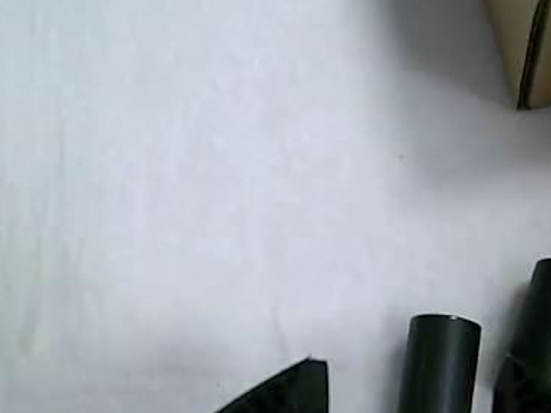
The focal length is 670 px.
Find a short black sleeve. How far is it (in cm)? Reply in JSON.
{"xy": [437, 388], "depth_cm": 15.6}
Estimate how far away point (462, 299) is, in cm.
17.5
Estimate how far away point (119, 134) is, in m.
0.198
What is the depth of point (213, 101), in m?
0.197
